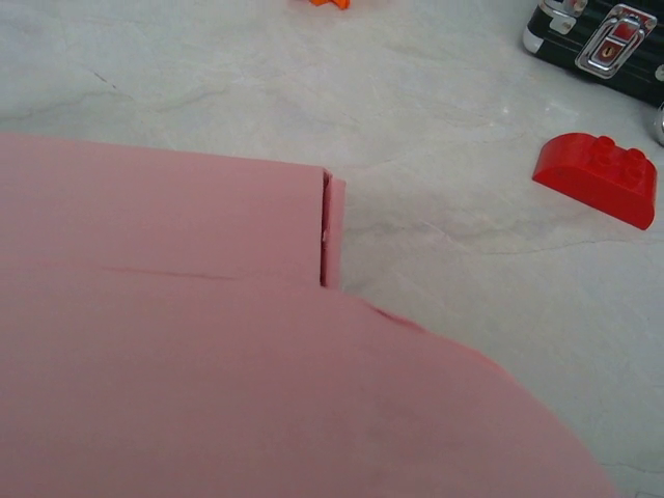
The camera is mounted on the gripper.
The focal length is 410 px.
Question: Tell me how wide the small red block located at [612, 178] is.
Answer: 3.5 centimetres.

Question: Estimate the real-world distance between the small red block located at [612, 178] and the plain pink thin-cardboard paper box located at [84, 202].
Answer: 25.1 centimetres.

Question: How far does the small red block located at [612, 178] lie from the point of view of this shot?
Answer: 20.7 centimetres.

